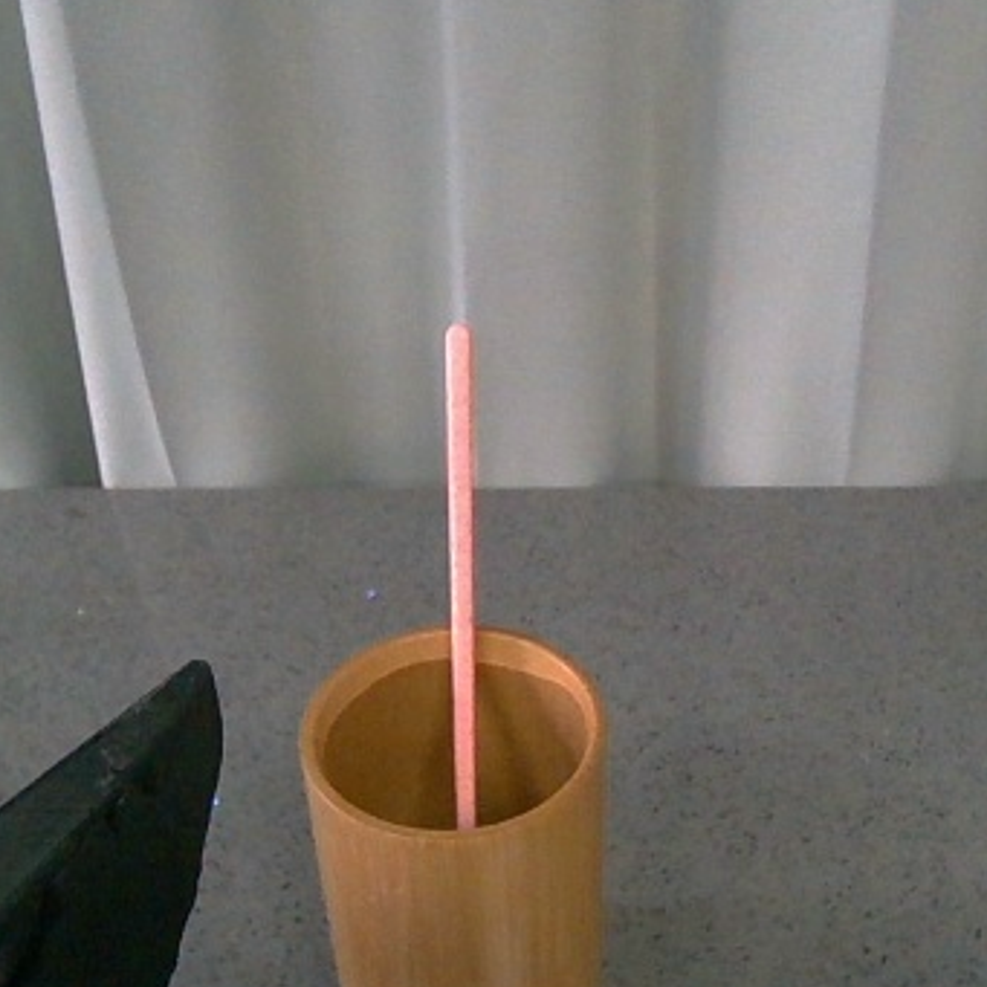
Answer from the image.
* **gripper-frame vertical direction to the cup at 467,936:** down
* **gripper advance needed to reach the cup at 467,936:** 11.5 centimetres
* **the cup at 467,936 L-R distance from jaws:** 3.5 centimetres to the left
